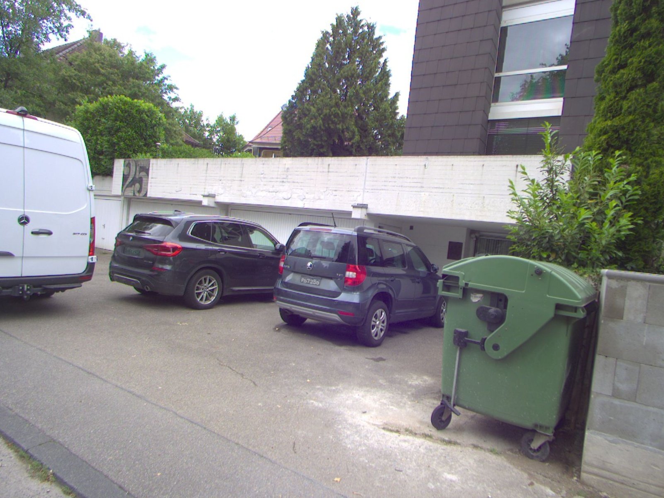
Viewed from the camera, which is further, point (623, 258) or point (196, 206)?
point (196, 206)

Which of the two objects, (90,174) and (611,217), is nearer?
(611,217)

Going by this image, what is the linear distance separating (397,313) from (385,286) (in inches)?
28.2

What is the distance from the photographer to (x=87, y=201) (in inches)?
242

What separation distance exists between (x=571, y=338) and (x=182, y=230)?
19.9 ft

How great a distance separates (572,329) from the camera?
2.82 meters

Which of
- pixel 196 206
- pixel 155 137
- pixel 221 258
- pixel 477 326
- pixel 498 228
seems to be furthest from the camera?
pixel 155 137

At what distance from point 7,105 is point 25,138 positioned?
16.2 m

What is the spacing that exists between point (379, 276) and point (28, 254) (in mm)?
4689

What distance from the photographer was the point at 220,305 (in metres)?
8.02

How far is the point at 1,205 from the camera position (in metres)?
5.25

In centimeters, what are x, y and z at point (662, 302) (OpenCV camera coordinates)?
(211, 33, 253)

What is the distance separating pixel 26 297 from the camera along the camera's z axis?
5.44 metres

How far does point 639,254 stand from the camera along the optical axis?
13.6ft

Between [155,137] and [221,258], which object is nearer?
[221,258]

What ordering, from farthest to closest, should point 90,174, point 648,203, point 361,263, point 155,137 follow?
point 155,137, point 90,174, point 361,263, point 648,203

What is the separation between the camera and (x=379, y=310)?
591 centimetres

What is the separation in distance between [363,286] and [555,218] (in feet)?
8.26

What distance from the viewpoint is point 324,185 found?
10641 millimetres

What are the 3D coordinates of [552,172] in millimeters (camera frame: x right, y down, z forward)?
(2485, -826, 4541)

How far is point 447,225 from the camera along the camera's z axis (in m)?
10.7

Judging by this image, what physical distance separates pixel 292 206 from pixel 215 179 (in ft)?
10.4

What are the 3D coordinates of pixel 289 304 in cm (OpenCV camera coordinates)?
(-62, 78, 597)
